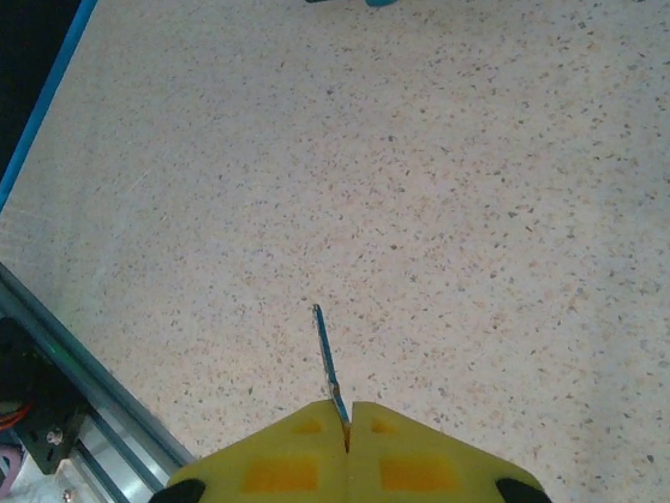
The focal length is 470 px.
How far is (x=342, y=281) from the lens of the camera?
0.300m

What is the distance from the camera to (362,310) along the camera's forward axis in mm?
287

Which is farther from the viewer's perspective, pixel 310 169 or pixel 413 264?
pixel 310 169

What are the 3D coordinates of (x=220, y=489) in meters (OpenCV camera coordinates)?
(-0.015, 0.032, 0.062)

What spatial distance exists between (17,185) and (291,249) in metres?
0.480

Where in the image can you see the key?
(329, 364)

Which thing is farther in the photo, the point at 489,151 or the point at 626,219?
the point at 489,151

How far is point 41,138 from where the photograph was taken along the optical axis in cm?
60.5

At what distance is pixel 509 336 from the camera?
237 mm

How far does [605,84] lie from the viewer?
242 millimetres

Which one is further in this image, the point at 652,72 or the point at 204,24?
the point at 204,24

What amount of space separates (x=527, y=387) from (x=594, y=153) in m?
0.123

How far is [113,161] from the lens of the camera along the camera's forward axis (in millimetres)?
492

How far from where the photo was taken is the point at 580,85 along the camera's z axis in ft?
0.818

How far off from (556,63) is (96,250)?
0.427 metres

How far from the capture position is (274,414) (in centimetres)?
30.2

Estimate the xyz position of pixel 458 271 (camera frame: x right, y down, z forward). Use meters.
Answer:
(0.068, 0.011, 0.260)

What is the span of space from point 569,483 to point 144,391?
30.8 centimetres
